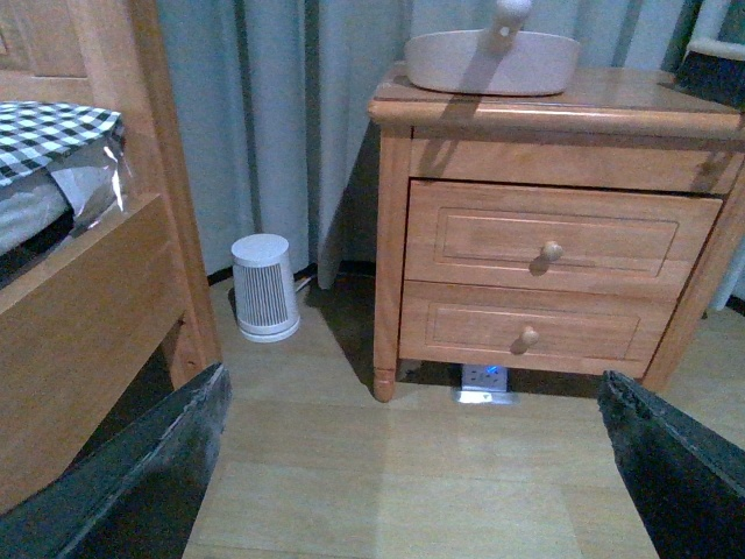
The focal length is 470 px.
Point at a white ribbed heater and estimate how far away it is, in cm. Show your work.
Pixel: (263, 288)
Opposite edges: (260, 233), (270, 341)
Apparent span = sqrt((270 - 260)^2 + (341 - 233)^2) = 108 px
True span: about 21.7 cm
Distance from the camera = focal length * true span / apparent span = 470 * 21.7 / 108 = 94.4 cm
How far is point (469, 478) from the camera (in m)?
0.679
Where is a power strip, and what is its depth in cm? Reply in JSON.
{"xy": [485, 382], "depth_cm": 81.5}
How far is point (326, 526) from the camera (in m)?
0.620
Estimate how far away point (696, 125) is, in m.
0.511
